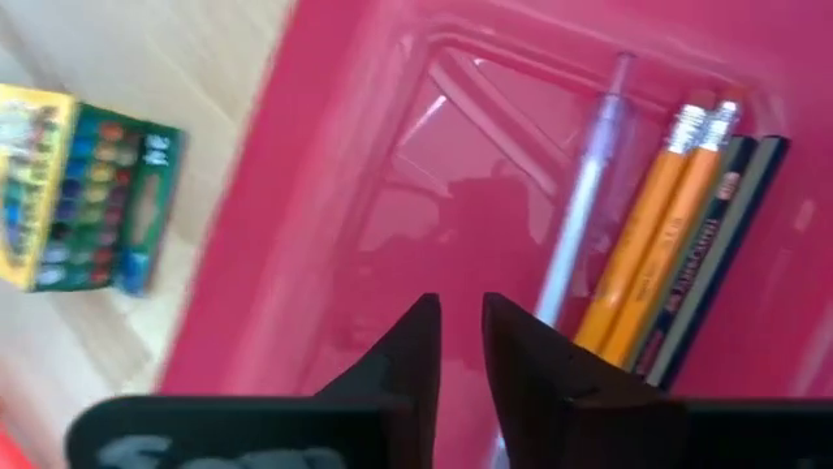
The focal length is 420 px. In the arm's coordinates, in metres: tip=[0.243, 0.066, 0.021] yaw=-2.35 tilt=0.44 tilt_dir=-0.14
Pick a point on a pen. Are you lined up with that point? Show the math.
Pen: at (587, 196)
Where the gripper would land: (475, 292)
Offset right in the picture ~ 0.034 m
Offset up in the picture ~ 0.031 m
Picture right, in the arm's axes = (cos(yaw), sin(yaw)) = (cos(-2.35), sin(-2.35)) = (-0.703, -0.711)
Picture up, in the arm's axes = (-sin(yaw), cos(yaw)) = (0.711, -0.703)
Move = offset right * picture right + offset up * picture up = 0.034 * (-0.703, -0.711) + 0.031 * (0.711, -0.703) = (-0.002, -0.046) m
Goal = tip + move = (0.243, 0.066) + (-0.002, -0.046) = (0.241, 0.020) m
Distance to move = sqrt((-0.002)**2 + (-0.046)**2) = 0.046 m
Lined up (within 0.02 m)? 0.046 >= 0.02, so no
